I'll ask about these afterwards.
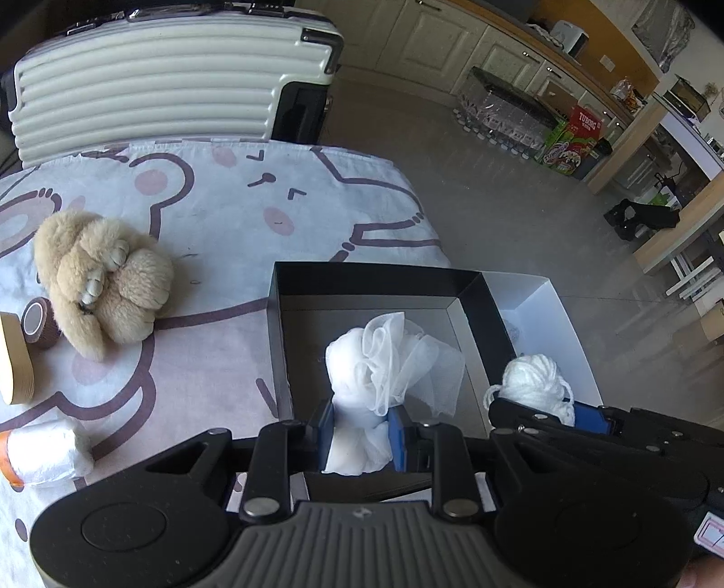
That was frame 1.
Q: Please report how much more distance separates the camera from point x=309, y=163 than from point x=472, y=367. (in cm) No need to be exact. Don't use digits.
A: Eight centimetres.
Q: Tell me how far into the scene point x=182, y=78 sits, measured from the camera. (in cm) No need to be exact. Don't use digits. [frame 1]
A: Twenty-eight centimetres.
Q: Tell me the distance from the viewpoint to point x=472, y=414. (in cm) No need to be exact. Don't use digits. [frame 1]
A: Thirty-one centimetres.
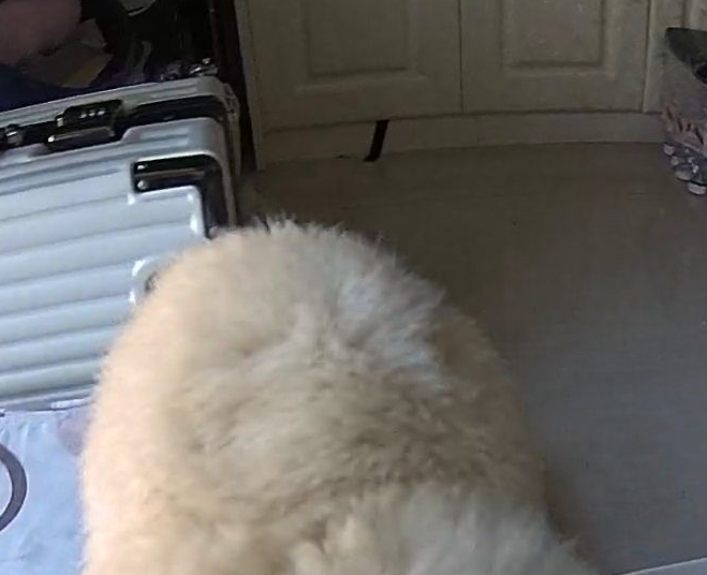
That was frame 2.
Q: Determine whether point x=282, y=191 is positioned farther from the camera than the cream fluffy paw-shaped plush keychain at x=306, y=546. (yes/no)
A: Yes.
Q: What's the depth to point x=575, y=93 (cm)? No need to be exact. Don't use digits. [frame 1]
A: One hundred ten centimetres.
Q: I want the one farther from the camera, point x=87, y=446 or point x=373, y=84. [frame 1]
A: Point x=373, y=84.
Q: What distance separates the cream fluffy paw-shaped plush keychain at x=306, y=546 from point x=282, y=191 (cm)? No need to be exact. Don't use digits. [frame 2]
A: One hundred twenty-five centimetres.
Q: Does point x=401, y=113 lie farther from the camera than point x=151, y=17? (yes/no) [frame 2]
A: Yes.
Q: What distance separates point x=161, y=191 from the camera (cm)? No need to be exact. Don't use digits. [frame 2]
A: Fifty-two centimetres.
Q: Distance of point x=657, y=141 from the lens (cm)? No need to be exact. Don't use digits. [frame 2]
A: One hundred forty-three centimetres.
